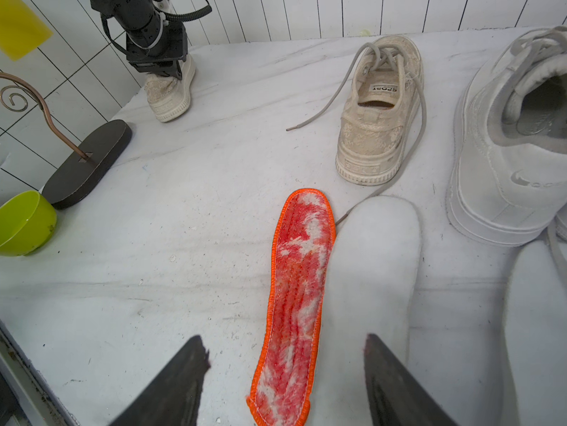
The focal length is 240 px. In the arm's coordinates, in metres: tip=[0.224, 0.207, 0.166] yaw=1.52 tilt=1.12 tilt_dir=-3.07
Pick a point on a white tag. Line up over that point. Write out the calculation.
White tag: pixel (385, 88)
Spot straight below the gripper: (326, 378)
Offset right in the image ≈ 0.111 m
Offset up in the image ≈ 0.284 m
Image right, in the arm's axes = (cos(yaw), sin(yaw)) = (cos(1.52), sin(1.52)) = (0.051, 0.999)
Image up, in the arm's axes = (-sin(yaw), cos(yaw)) = (-0.999, 0.051)
Move = offset right * image right + offset up * image up = 0.111 * (0.051, 0.999) + 0.284 * (-0.999, 0.051) = (-0.278, 0.125) m
Goal = tip + move = (0.224, 0.207) + (-0.278, 0.125) = (-0.054, 0.332) m
Distance to move = sqrt((-0.278)^2 + 0.125^2) = 0.305 m
Lined up already (within 0.02 m)? 0.305 >= 0.02, so no
